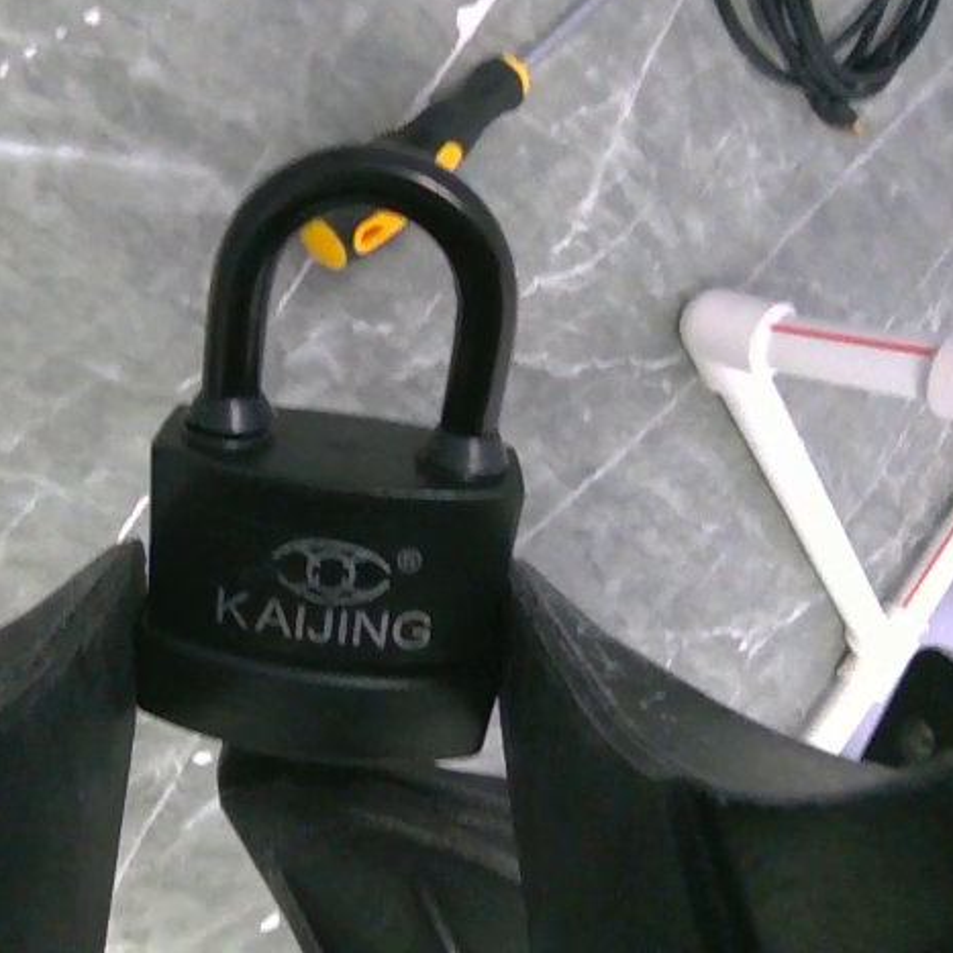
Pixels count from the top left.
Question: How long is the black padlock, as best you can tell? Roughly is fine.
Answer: I make the black padlock about 8 centimetres.

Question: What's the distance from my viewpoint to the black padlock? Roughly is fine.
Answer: It's about 12 centimetres away.

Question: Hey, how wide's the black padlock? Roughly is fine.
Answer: About 5 centimetres across.

